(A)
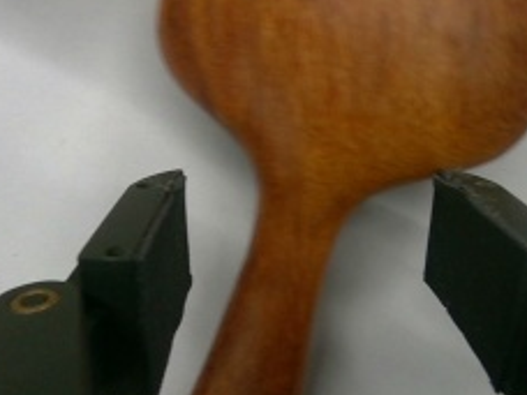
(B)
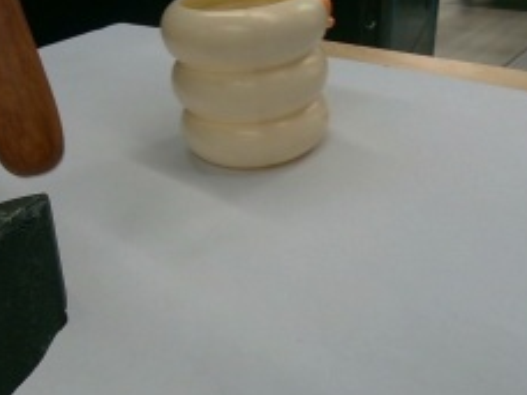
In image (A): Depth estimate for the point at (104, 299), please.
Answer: 7.3 cm
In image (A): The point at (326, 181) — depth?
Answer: 9.2 cm
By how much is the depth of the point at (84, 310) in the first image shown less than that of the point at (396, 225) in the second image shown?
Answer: 20.1 cm
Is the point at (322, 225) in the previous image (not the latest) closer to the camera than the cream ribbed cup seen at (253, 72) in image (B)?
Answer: yes
